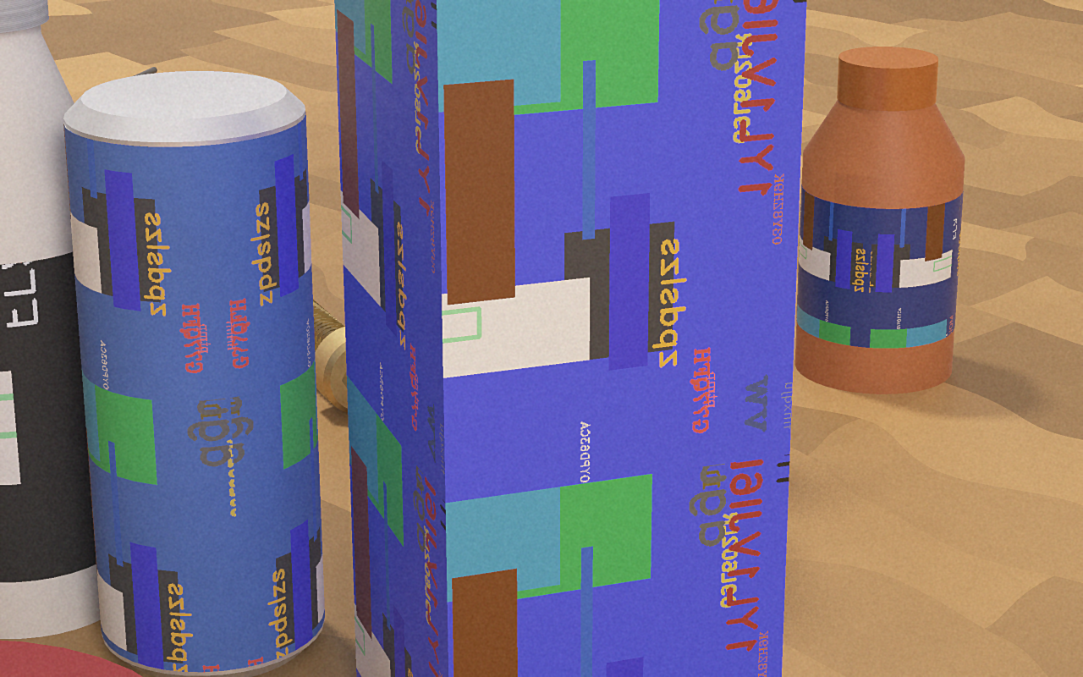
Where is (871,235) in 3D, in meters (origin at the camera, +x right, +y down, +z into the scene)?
(0.099, -0.031, 0.688)

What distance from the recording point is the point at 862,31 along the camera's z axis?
3.942ft

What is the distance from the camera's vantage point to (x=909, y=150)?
0.683 m

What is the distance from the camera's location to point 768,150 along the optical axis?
0.431m

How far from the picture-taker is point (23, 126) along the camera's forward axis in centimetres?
51.8

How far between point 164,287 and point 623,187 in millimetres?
121

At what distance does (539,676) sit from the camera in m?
0.451

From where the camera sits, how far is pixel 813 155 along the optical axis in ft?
2.287

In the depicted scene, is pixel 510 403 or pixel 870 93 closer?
pixel 510 403

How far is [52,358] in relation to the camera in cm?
53.2

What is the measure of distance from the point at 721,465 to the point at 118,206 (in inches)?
5.62

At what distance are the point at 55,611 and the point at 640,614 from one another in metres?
0.168

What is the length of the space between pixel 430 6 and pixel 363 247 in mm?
79

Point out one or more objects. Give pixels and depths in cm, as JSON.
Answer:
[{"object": "can", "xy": [198, 369], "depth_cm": 50.1}]

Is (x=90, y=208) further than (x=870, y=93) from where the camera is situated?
No

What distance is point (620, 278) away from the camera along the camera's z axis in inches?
16.90

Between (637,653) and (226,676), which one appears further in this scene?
(226,676)

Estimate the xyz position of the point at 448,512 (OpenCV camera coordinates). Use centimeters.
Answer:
(-1.8, 3.3, 43.3)
